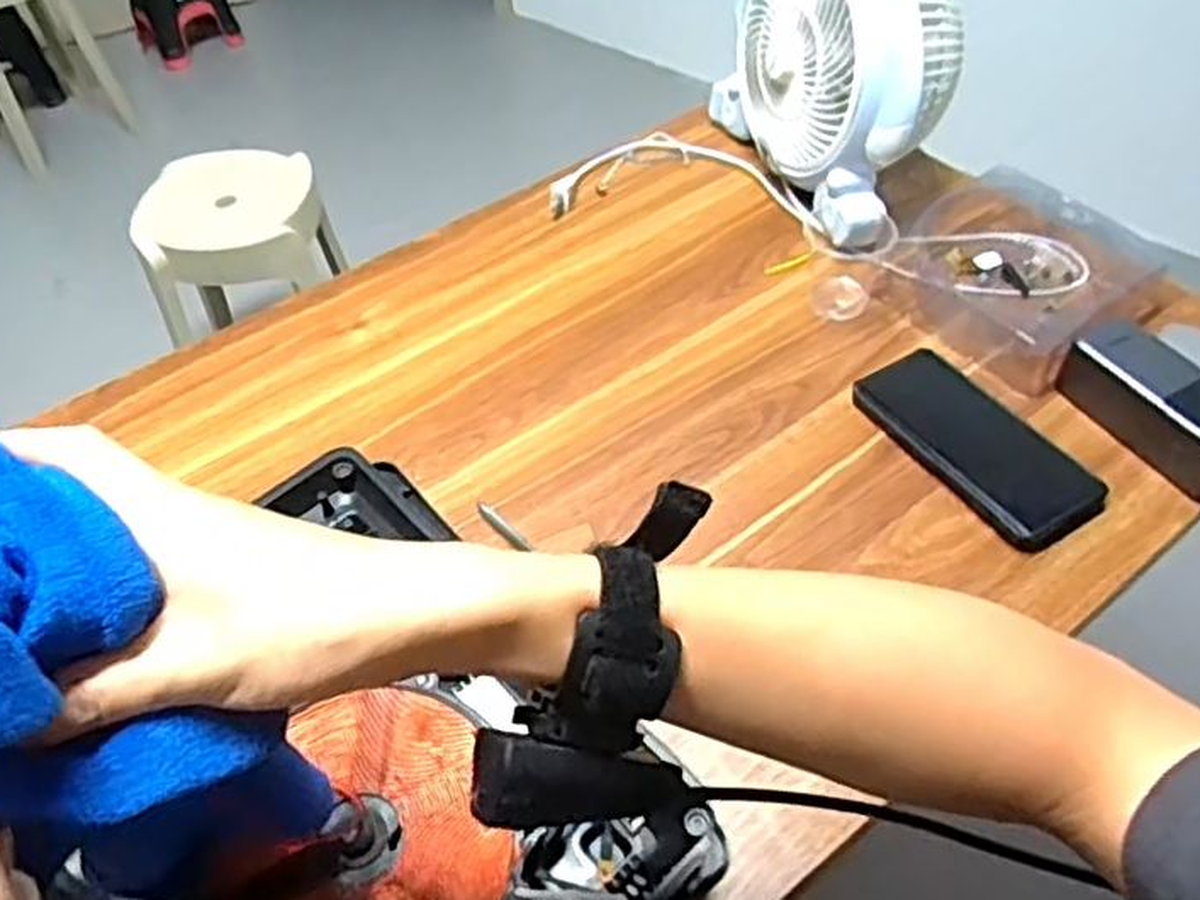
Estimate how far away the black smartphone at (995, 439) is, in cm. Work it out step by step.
Opposite edges: (877, 370), (1077, 529)
Real size across the view: about 17.7 cm
Apparent size = sqrt((1077 - 877)^2 + (529 - 370)^2) = 256 px
Focal length: about 960 px
Distance from the camera = focal length * real size / apparent size = 960 * 17.7 / 256 = 66.4 cm
